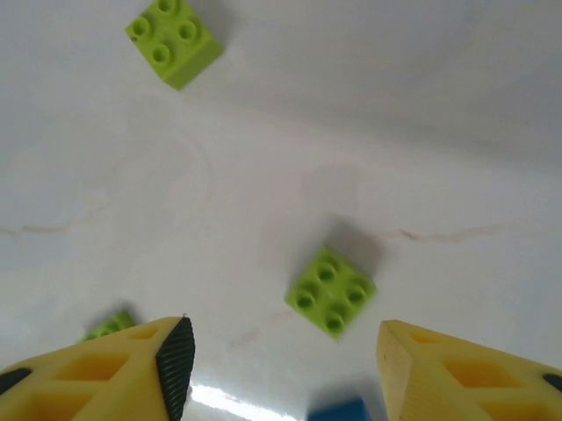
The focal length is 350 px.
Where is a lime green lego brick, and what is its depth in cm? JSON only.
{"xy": [330, 293], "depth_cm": 15.9}
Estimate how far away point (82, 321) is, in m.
0.198
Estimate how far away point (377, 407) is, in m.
0.179
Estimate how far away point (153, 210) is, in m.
0.188
